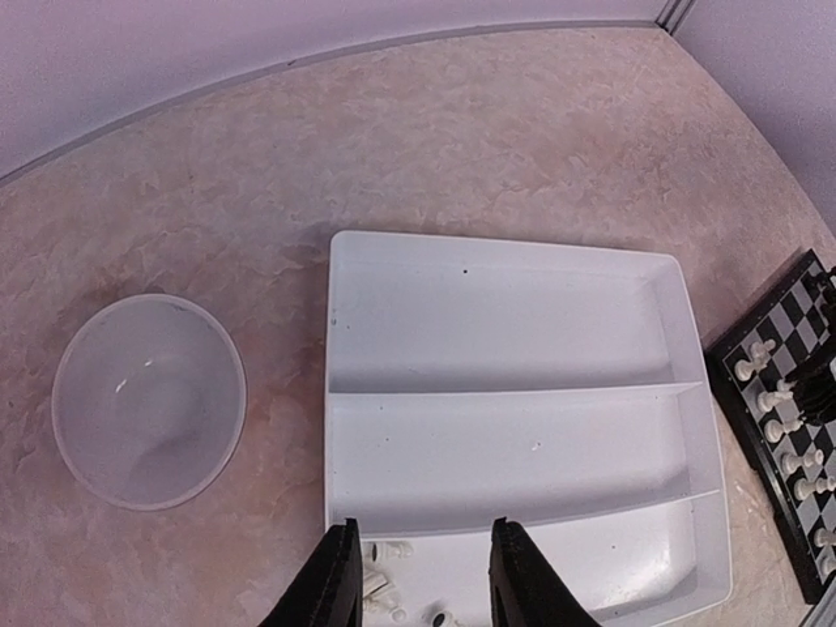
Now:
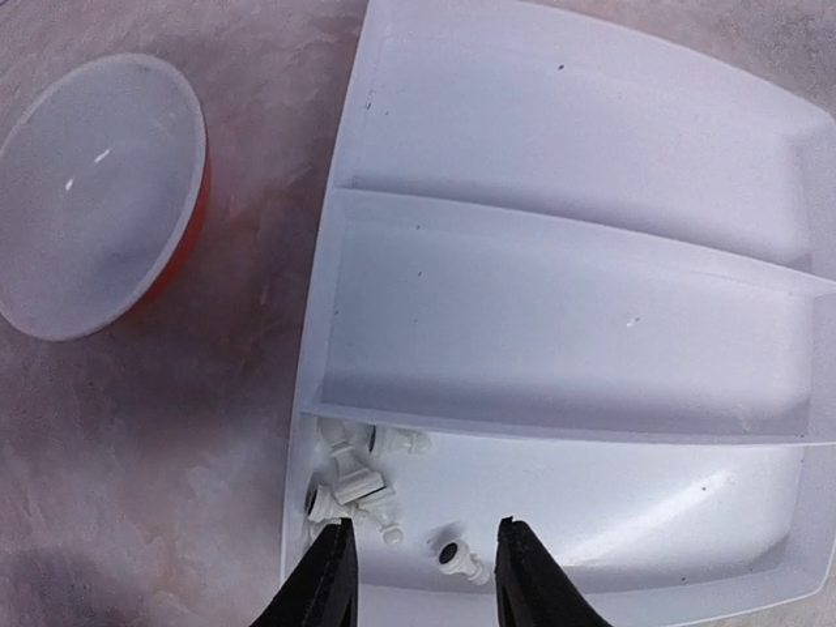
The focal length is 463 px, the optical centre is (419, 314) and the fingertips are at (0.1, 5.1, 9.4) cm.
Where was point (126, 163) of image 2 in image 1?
[164, 372]
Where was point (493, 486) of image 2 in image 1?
[461, 569]
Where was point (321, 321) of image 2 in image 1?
[329, 479]
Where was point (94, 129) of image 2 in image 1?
[138, 346]
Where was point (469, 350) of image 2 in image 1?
[429, 484]
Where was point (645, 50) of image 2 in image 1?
[526, 247]
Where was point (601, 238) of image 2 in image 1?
[512, 397]
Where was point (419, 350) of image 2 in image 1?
[395, 489]
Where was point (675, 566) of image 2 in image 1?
[607, 605]
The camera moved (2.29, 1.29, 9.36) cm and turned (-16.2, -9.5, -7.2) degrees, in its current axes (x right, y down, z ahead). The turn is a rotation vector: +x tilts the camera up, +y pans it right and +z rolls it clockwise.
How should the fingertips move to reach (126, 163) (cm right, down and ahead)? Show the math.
In image 1: (164, 372)
Lens distortion: too large to triangulate
Depth ≈ 17.4 cm
Right of the camera ≈ -13.4 cm
Down from the camera ≈ -6.9 cm
Offset = (right, down, depth) − fingertips = (-13.4, -6.9, 17.4) − (0.1, 5.1, 9.4) = (-13.5, -12.0, 8.0) cm
Between the fingers? no
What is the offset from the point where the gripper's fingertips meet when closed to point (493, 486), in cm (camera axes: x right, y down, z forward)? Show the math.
In image 1: (461, 569)
Lens distortion: too large to triangulate
Depth ≈ 18.3 cm
Right of the camera ≈ 3.1 cm
Down from the camera ≈ 7.2 cm
Offset = (right, down, depth) − fingertips = (3.1, 7.2, 18.3) − (0.1, 5.1, 9.4) = (3.0, 2.1, 8.9) cm
Between the fingers? no
